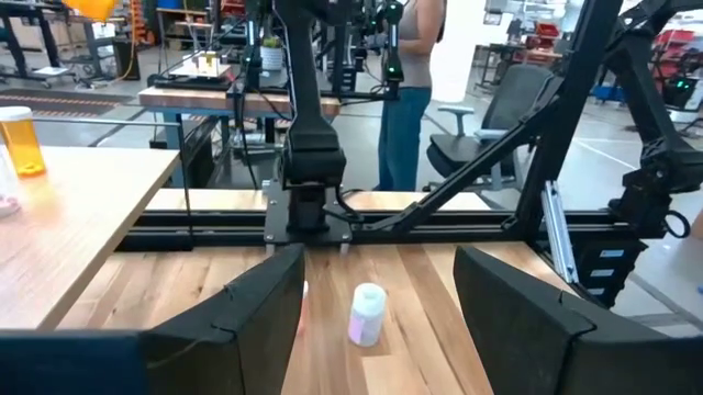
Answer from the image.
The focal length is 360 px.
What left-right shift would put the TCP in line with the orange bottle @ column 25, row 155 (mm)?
For the orange bottle @ column 25, row 155: 321 millimeters left.
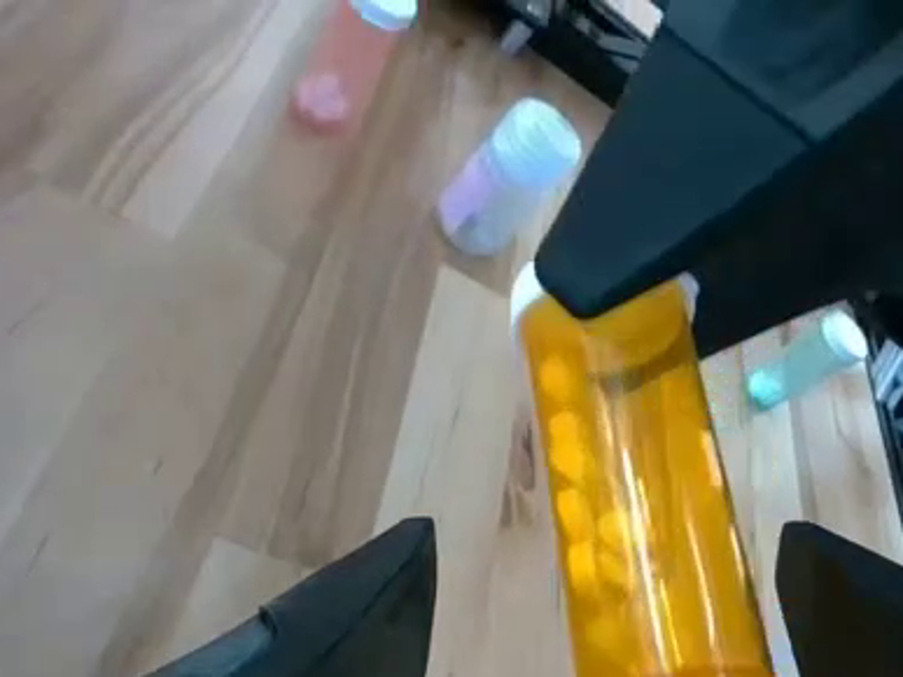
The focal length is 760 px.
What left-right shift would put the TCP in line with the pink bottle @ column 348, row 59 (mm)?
For the pink bottle @ column 348, row 59: 87 millimeters left.
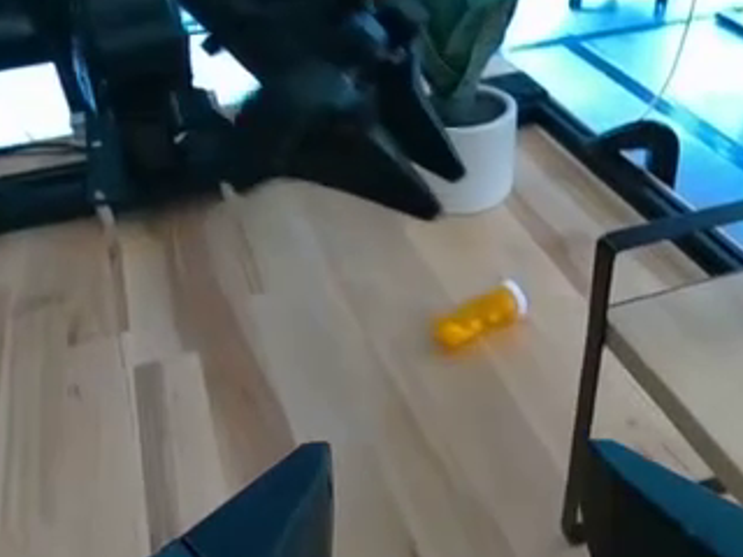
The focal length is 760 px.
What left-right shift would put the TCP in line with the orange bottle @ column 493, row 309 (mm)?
For the orange bottle @ column 493, row 309: 52 millimeters right.
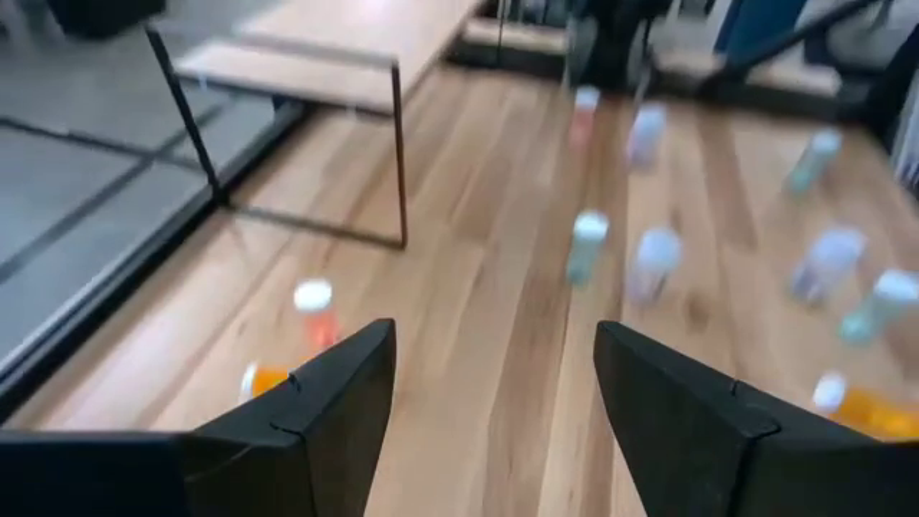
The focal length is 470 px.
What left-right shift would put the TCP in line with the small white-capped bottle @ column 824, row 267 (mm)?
For the small white-capped bottle @ column 824, row 267: 299 millimeters right.
